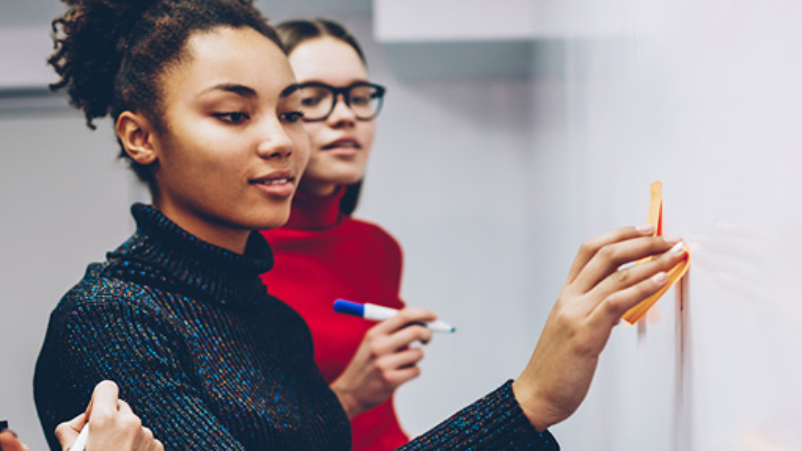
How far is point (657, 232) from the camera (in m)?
0.931
